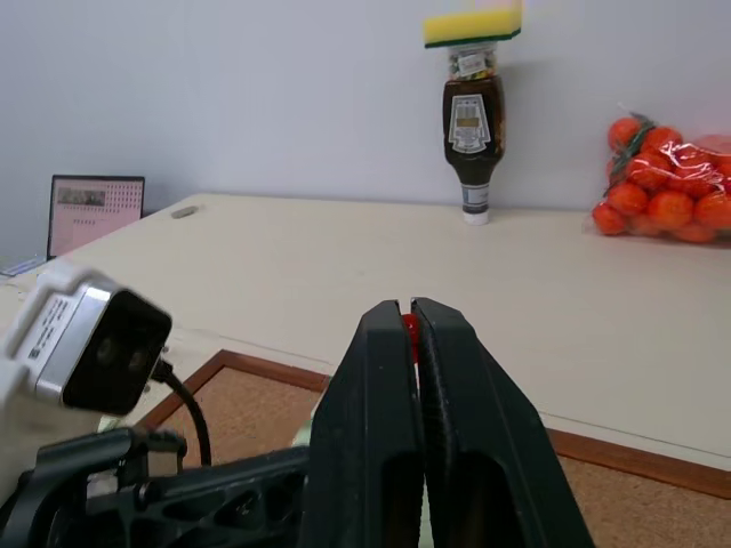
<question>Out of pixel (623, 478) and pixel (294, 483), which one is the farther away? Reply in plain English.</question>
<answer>Seen from the camera, of pixel (623, 478) and pixel (294, 483) the further one is pixel (623, 478).</answer>
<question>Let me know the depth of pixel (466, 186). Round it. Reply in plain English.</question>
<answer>Pixel (466, 186) has a depth from the camera of 24 in.</answer>
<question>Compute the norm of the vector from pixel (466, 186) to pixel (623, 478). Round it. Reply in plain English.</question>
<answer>The 3D distance between pixel (466, 186) and pixel (623, 478) comes to 17 in.</answer>
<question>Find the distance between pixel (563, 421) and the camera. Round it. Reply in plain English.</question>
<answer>The range from the camera to pixel (563, 421) is 12 in.</answer>
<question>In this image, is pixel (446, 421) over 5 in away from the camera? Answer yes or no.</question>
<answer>No</answer>
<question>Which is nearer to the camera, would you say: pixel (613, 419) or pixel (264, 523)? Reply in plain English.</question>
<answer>Looking at pixel (613, 419) and pixel (264, 523), what sits nearer the lens is pixel (264, 523).</answer>
